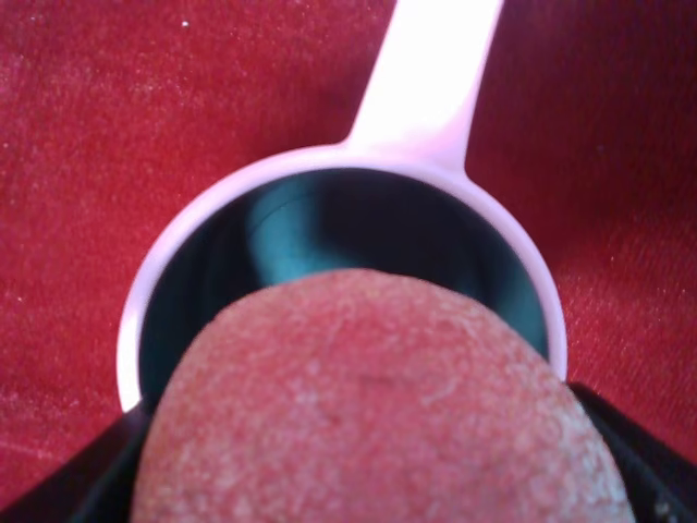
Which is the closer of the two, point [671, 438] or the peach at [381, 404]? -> peach at [381, 404]
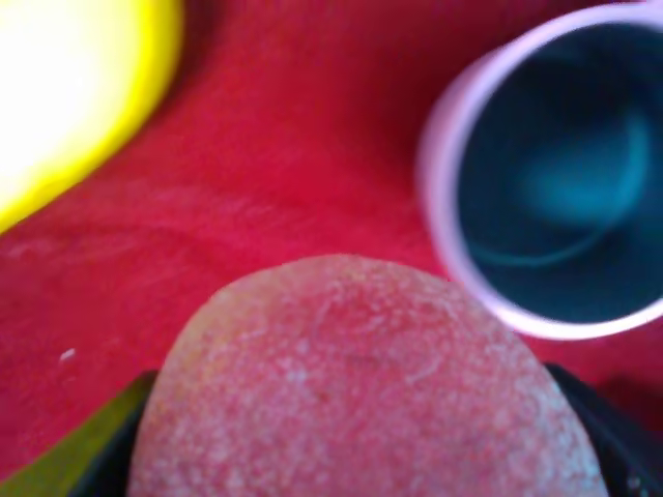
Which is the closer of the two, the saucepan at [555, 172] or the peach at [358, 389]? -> peach
